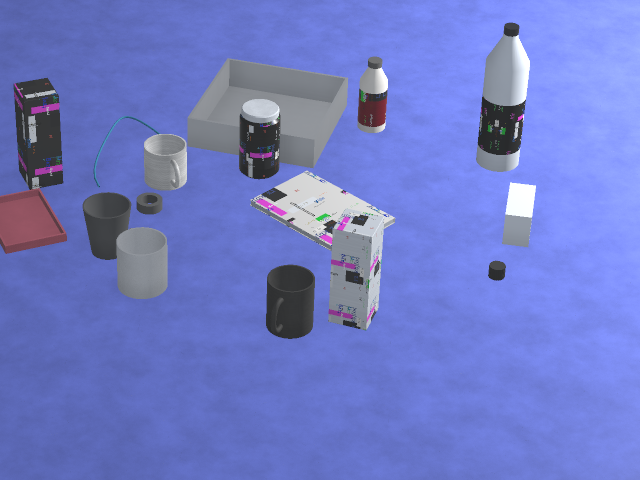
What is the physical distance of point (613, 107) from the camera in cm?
391.5

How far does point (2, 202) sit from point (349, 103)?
2.675ft

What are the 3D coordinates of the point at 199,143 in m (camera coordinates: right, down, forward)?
(-0.249, -0.199, 3.700)

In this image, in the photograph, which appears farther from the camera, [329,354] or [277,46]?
[277,46]

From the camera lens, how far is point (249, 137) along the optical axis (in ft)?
11.681

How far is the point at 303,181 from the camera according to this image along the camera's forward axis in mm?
3592

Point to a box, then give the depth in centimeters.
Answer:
[38, 133], 348.9 centimeters

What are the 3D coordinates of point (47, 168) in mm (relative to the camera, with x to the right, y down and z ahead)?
(-538, -141, 3541)

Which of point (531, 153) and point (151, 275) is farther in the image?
point (531, 153)

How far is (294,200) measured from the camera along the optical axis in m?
3.533

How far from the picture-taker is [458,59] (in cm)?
407.3

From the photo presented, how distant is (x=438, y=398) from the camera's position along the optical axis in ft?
10.021

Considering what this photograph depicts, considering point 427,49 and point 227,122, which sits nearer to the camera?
point 227,122

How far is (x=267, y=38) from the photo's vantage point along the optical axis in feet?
13.527

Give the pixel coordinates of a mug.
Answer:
[290, 301]

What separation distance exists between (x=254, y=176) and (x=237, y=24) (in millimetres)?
684

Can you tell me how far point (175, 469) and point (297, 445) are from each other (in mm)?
207

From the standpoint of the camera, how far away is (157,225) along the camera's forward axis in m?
3.463

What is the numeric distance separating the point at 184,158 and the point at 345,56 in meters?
0.656
